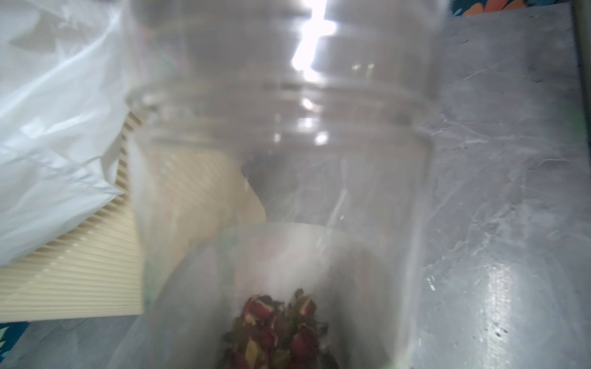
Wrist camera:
real distance the surface at (98, 21) to the surface at (66, 142): 5.8 centimetres
camera depth of the surface at (467, 51): 37.5 centimetres
more distant: the surface at (67, 326) or the surface at (428, 256): the surface at (67, 326)
the surface at (123, 88) / the surface at (67, 326) distance: 45.2 centimetres
depth of the surface at (98, 21): 10.0 centimetres
the surface at (80, 114) depth (from camera): 9.6 centimetres
the surface at (428, 256)–the surface at (467, 51) distance: 37.3 centimetres
the surface at (123, 88) depth value: 11.2 centimetres
